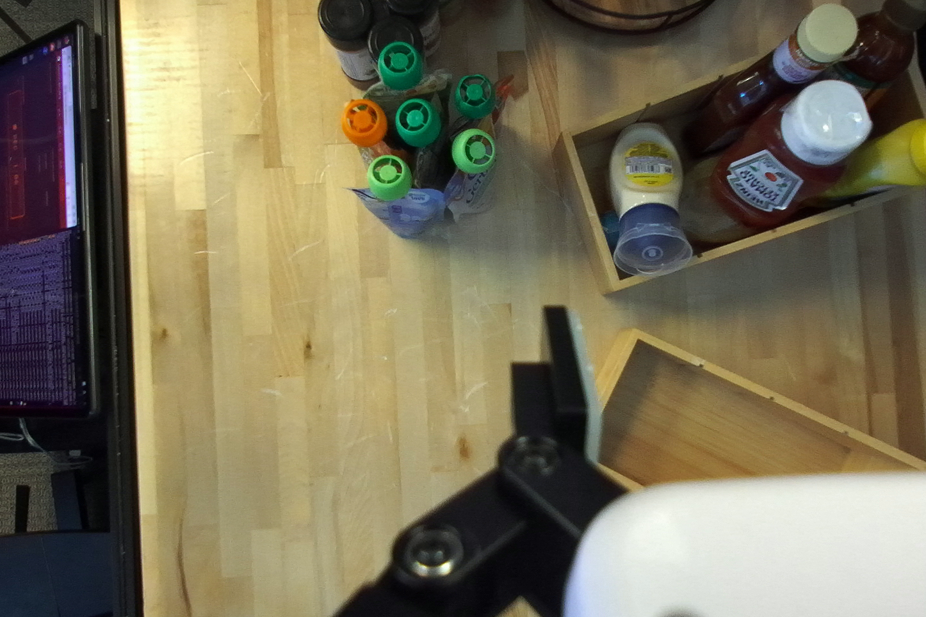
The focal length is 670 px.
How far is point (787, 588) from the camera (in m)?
0.068
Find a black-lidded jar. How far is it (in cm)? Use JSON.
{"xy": [342, 27], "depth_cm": 53.2}
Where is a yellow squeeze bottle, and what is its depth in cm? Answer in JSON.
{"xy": [914, 157], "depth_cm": 47.4}
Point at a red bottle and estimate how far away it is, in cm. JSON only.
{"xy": [777, 169], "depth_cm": 49.6}
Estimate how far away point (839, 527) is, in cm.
7.4
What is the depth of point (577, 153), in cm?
62.8
